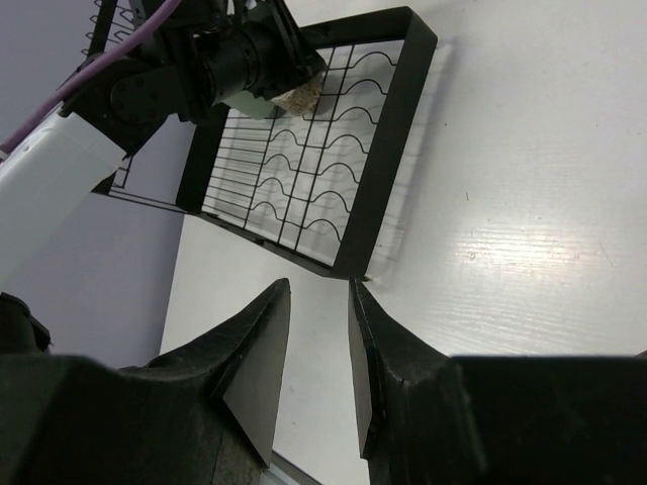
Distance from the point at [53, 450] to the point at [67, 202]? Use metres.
0.341 m.
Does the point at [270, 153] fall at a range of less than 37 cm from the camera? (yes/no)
No.
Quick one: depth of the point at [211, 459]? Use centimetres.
6.5 cm.
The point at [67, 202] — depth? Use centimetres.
31.2 cm.
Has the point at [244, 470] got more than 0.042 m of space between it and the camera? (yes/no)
Yes.
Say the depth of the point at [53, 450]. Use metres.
0.031 m.
